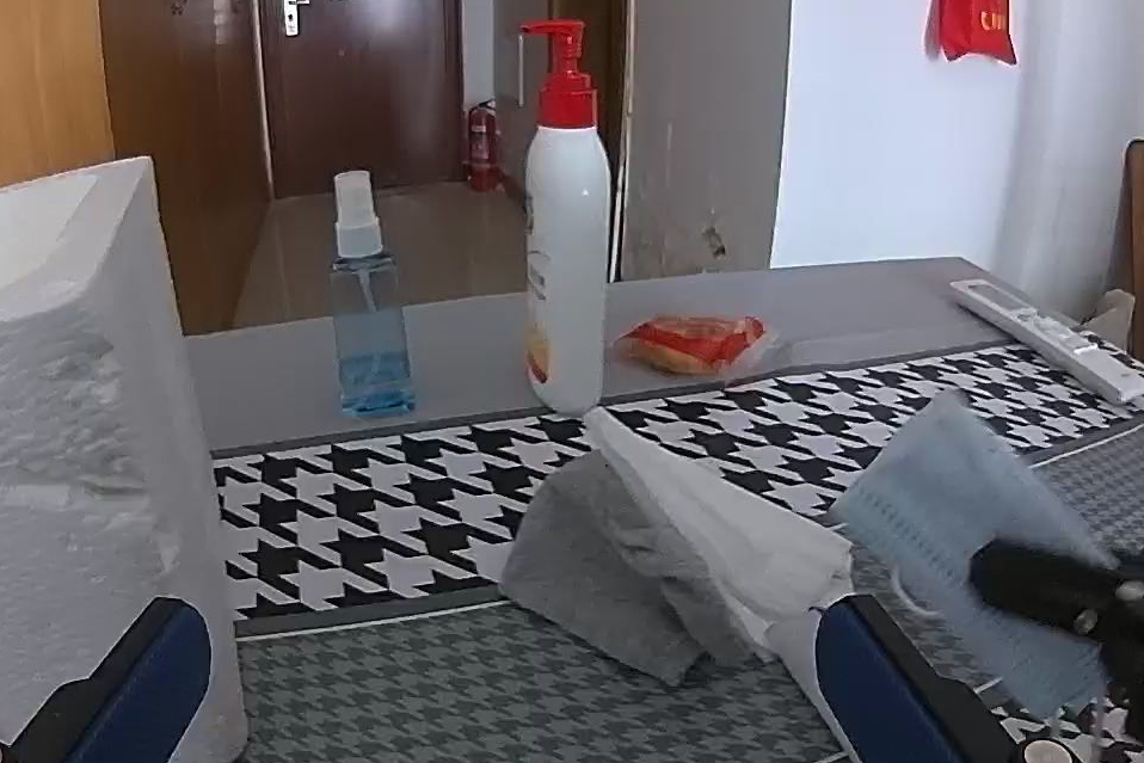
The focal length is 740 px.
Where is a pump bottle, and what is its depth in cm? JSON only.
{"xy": [565, 239], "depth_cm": 34.4}
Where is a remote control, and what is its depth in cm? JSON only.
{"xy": [1055, 352], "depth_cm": 42.3}
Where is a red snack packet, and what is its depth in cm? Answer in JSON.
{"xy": [696, 340], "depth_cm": 41.8}
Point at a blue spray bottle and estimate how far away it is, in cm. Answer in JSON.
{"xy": [370, 322], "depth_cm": 36.9}
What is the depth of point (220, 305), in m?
2.095
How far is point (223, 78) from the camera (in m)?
2.343
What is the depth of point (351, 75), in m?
3.454
